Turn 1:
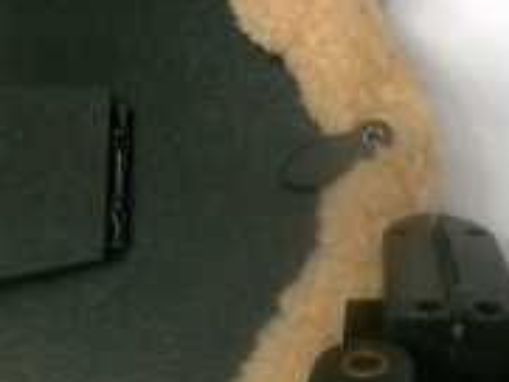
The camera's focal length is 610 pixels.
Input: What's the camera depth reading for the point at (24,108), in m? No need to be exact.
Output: 0.14m
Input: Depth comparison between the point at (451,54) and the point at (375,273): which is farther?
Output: the point at (451,54)
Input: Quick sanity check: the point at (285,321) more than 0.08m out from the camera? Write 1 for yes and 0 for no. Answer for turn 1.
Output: 1
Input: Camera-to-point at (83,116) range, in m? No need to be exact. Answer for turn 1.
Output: 0.14m
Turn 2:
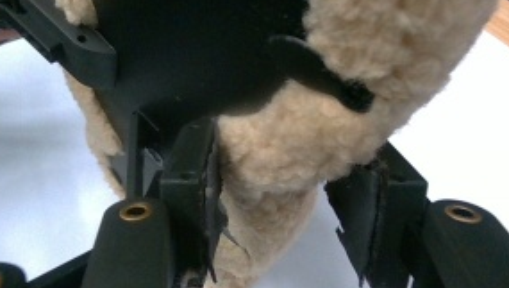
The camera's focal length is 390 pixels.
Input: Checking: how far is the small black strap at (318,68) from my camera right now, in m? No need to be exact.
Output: 0.08m
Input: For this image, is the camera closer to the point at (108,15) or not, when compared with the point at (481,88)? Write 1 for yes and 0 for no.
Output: 1
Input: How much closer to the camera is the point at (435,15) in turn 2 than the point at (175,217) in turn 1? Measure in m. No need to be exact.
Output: 0.06m
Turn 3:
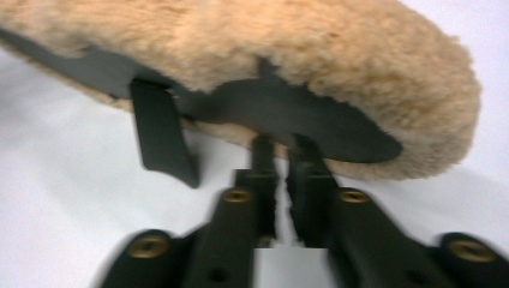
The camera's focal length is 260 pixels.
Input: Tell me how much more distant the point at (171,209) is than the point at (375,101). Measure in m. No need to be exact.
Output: 0.10m
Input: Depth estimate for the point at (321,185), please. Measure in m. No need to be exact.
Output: 0.08m
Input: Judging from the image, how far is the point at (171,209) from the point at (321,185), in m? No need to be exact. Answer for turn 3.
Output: 0.13m
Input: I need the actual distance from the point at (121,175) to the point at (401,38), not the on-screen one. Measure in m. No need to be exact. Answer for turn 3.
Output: 0.20m
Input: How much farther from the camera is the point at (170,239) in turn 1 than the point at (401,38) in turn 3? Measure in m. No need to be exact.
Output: 0.05m
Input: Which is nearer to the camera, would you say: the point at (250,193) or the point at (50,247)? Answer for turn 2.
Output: the point at (250,193)
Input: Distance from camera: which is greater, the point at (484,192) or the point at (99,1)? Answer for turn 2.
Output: the point at (484,192)
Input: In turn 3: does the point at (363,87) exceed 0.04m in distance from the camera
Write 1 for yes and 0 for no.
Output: 1
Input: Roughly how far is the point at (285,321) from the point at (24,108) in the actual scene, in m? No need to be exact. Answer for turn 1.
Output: 0.07m
